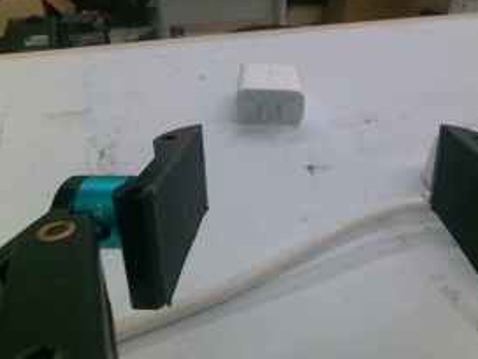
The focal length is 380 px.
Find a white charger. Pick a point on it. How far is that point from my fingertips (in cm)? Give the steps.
Where the fingertips would meet: pixel (320, 154), depth ≈ 11.2 cm
White charger: pixel (269, 88), depth ≈ 25.7 cm
Forward = object depth - fingertip depth = 25.7 - 11.2 = 14.5 cm
Right of the fingertips ≈ -2.1 cm
Down from the fingertips ≈ -4.2 cm
Total distance = √(forward² + right² + down²) = √(14.5² + (-2.1)² + (-4.2)²) = 15.2 cm
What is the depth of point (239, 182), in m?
0.219
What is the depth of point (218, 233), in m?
0.186
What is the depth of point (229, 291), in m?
0.157
